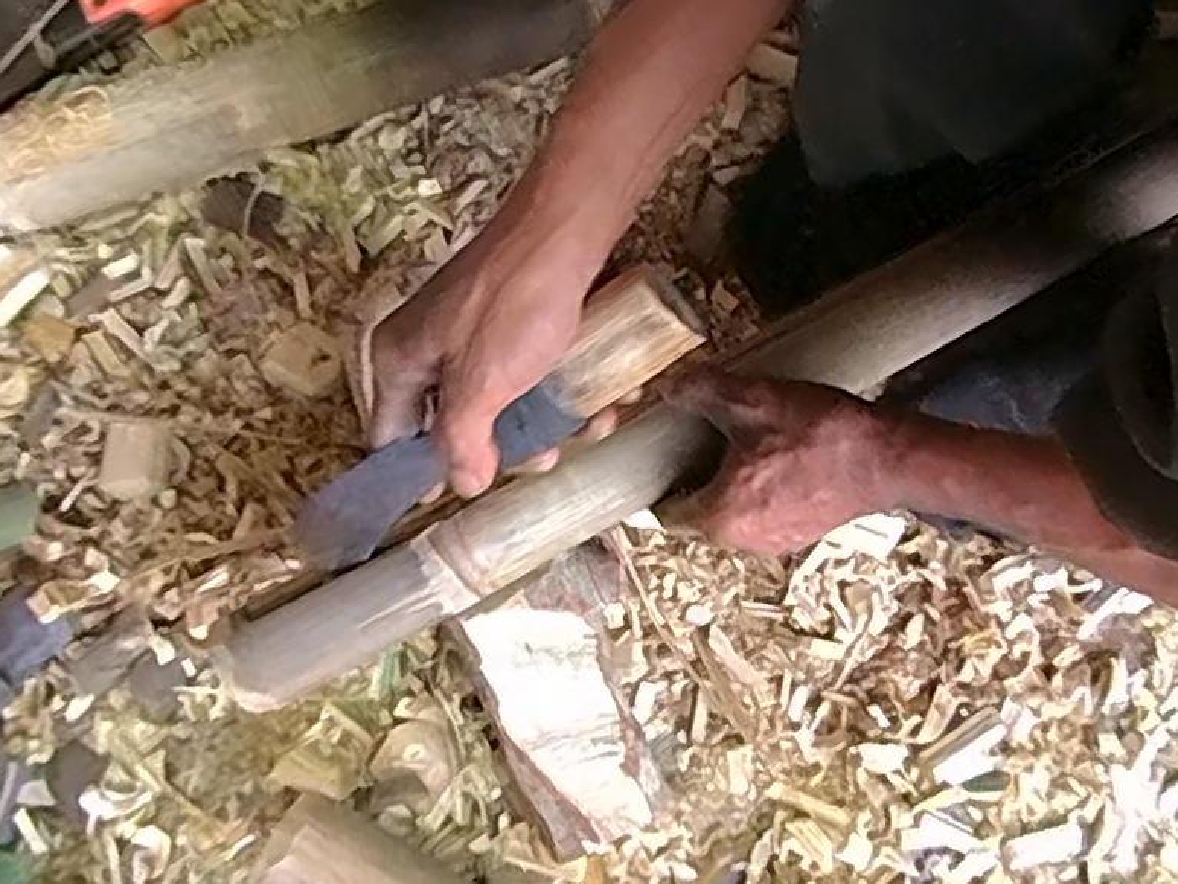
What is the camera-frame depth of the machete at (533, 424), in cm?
41.2
